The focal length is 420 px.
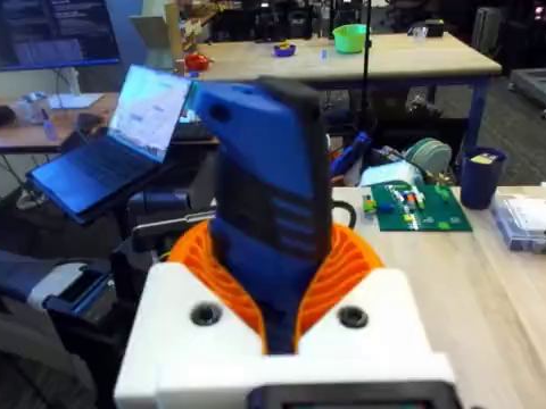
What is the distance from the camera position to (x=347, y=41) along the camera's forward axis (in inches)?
91.51

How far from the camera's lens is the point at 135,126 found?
3.664ft

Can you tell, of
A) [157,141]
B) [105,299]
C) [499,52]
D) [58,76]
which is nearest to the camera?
[105,299]

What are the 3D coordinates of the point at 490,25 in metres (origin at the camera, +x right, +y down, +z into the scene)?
(2.331, -1.923, 4.452)

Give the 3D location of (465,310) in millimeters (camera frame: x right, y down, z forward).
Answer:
(270, 149, 589)

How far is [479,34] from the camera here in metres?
4.547

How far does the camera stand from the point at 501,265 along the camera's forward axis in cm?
66.4

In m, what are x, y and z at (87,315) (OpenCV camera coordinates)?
(-0.158, 0.094, 0.351)

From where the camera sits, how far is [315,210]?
154 mm

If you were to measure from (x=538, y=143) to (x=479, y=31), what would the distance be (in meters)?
2.104

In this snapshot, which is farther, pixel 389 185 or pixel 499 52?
pixel 499 52

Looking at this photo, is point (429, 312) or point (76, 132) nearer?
point (429, 312)

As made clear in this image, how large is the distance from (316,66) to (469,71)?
2.465 ft

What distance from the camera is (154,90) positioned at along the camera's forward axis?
1096 millimetres

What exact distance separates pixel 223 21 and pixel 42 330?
4117mm

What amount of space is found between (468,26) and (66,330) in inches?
217.48

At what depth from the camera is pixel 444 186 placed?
2.854 feet

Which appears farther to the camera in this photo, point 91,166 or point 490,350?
point 91,166

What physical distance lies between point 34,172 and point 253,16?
6.900ft

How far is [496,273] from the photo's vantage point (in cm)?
64.9

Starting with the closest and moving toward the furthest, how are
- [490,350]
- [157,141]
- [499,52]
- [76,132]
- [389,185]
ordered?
[490,350] < [389,185] < [157,141] < [76,132] < [499,52]

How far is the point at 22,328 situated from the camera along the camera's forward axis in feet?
1.371

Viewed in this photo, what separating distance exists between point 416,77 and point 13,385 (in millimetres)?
2182
